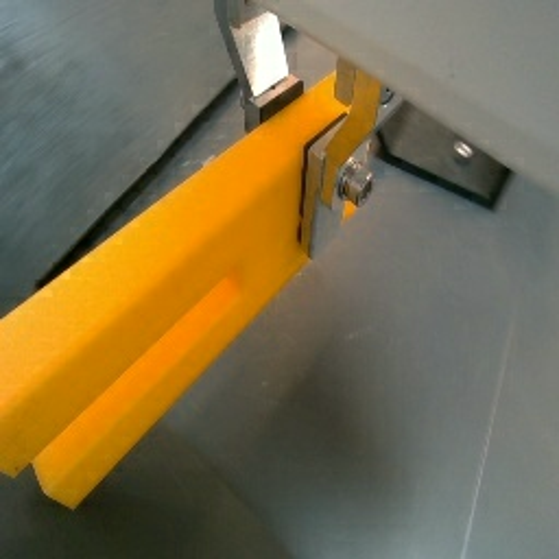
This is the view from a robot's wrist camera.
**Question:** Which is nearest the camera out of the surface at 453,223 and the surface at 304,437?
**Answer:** The surface at 304,437.

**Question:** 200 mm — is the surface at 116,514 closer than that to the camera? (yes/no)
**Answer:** Yes.

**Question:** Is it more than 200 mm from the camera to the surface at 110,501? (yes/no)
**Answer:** No.

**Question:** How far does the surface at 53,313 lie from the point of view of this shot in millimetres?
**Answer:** 88 mm.

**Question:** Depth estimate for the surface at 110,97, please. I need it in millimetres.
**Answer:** 245 mm.

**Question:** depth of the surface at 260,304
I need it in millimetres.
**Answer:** 151 mm.

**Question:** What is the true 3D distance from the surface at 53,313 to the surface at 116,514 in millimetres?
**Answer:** 65 mm.

